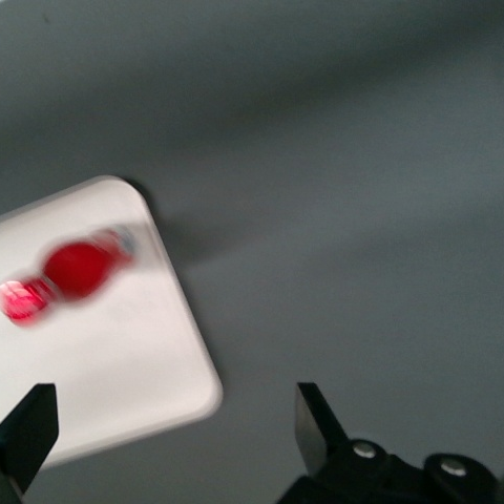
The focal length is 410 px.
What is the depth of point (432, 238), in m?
0.390
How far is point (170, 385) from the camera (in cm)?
43.3
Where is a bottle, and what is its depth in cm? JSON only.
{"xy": [77, 268], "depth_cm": 29.0}
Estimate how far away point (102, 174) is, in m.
0.400
